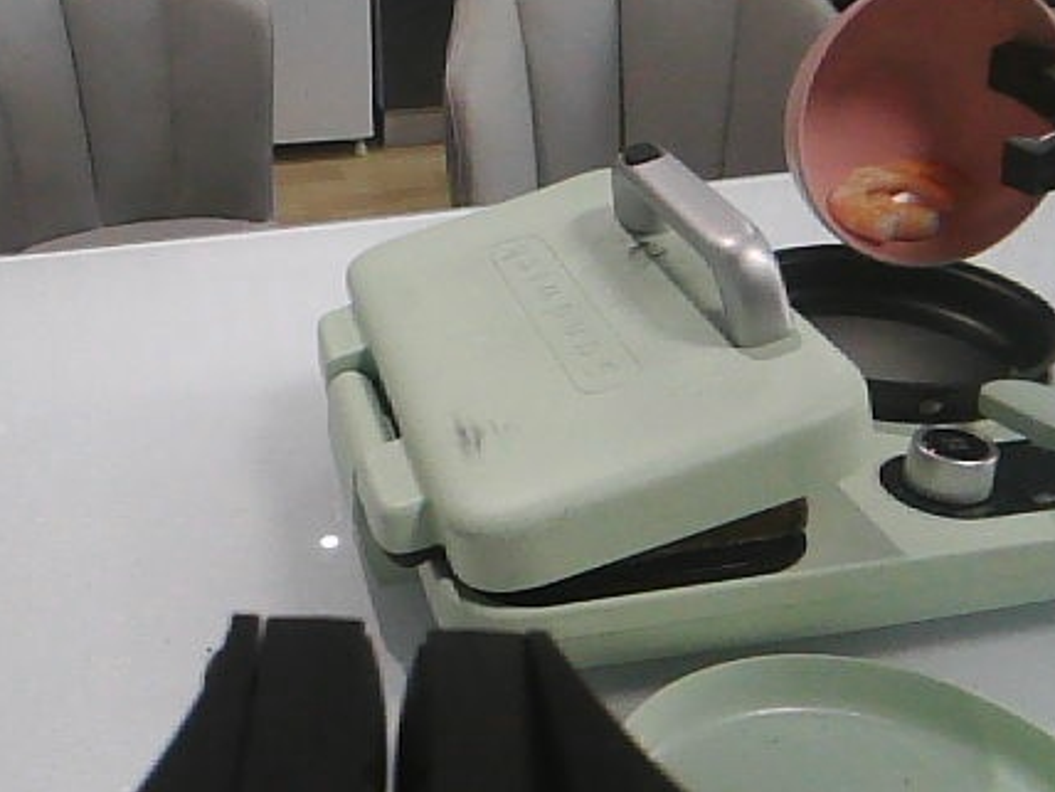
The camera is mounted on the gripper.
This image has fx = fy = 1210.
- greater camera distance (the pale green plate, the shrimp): the shrimp
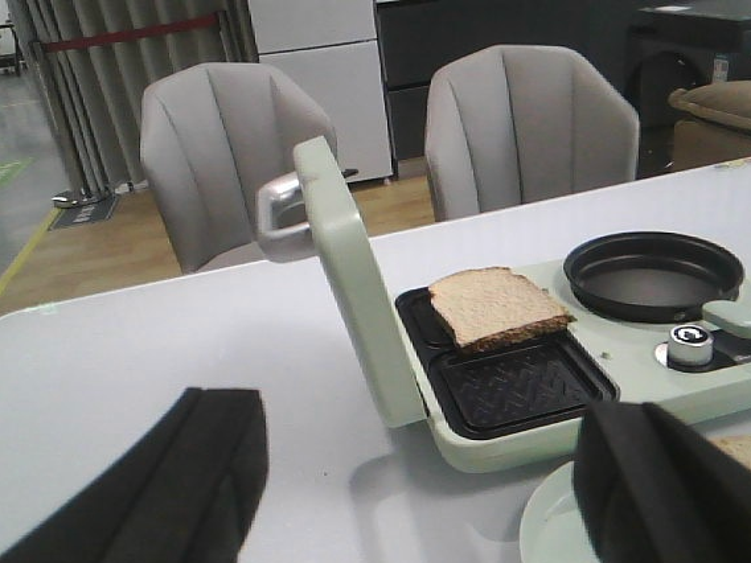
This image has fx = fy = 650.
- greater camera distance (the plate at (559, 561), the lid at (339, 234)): the plate
